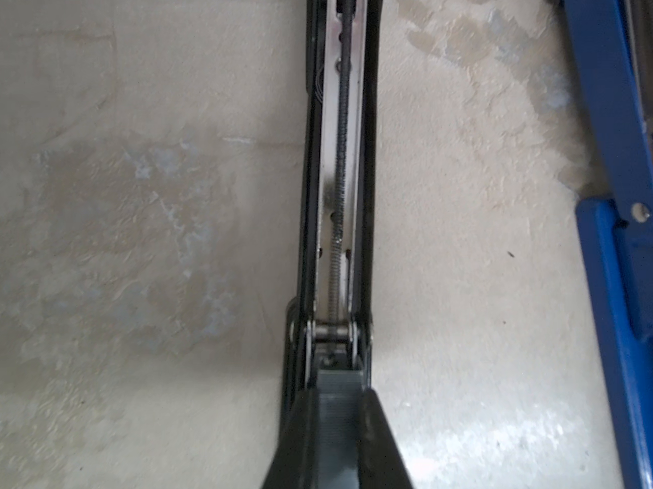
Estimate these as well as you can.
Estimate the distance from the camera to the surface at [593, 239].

12.7 cm

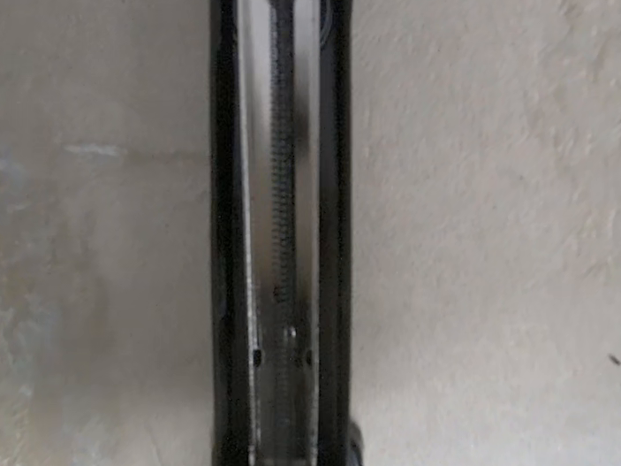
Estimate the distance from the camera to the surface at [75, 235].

12.5 cm

